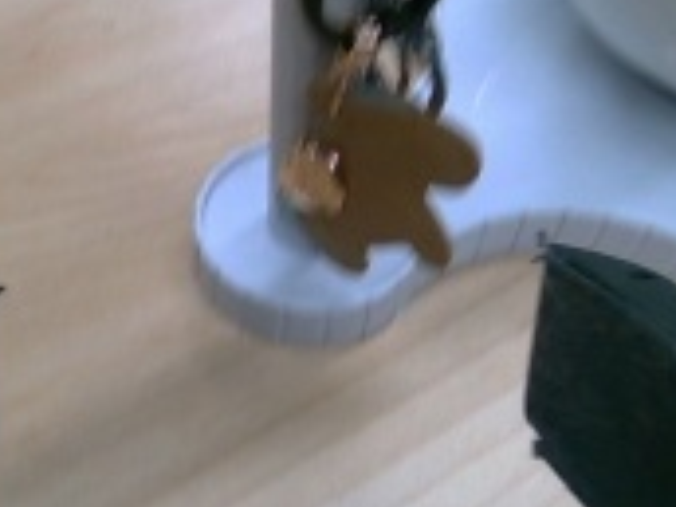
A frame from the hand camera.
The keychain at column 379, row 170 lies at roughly 17 centimetres from the camera.
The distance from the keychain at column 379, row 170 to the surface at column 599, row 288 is 8 centimetres.
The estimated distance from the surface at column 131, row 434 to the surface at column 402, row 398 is 6 centimetres.
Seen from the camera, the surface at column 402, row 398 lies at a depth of 21 centimetres.
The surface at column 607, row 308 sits 9 centimetres from the camera.
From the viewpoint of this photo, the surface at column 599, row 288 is 10 centimetres away.
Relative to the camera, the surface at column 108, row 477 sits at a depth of 19 centimetres.
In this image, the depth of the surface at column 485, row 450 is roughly 20 centimetres.
